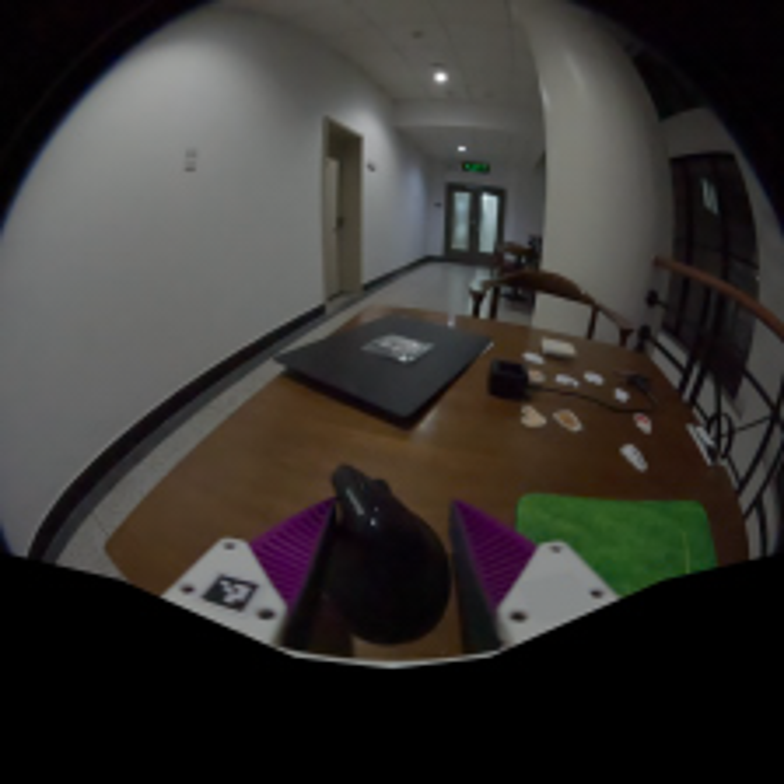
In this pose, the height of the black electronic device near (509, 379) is 32 mm.
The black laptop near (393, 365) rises 20 mm from the work surface.
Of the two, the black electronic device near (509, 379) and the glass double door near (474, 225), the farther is the glass double door.
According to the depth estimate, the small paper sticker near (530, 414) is 349 mm from the camera.
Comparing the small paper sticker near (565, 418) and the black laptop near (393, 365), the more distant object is the black laptop.
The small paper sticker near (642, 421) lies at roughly 330 mm from the camera.
